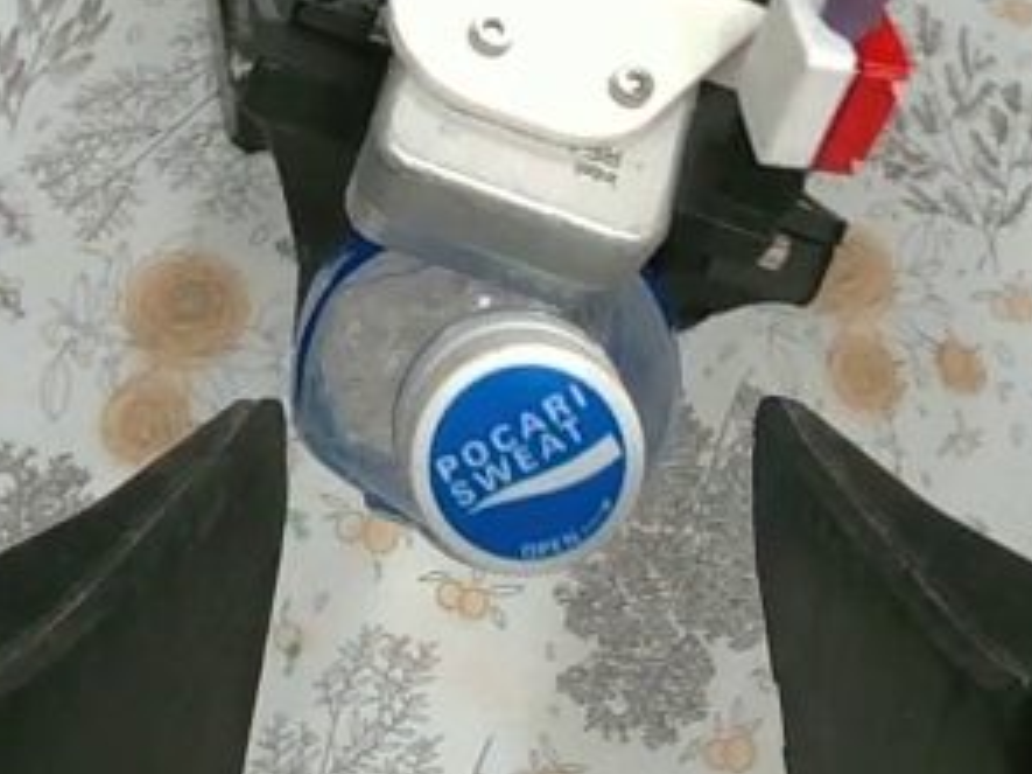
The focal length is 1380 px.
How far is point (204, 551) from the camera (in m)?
0.11
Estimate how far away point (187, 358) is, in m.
0.45
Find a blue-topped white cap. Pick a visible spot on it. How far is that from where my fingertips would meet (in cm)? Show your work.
Where the fingertips would meet: pixel (516, 434), depth ≈ 14.9 cm
Blue-topped white cap: pixel (516, 418), depth ≈ 16.5 cm
Ahead = object depth - fingertip depth = 16.5 - 14.9 = 1.6 cm
Right of the fingertips ≈ 0.0 cm
Down from the fingertips ≈ 0.0 cm
Straight-line distance = √(ahead² + right² + down²) = √(1.6² + 0.0² + 0.0²) = 1.6 cm
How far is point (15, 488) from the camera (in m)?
0.42
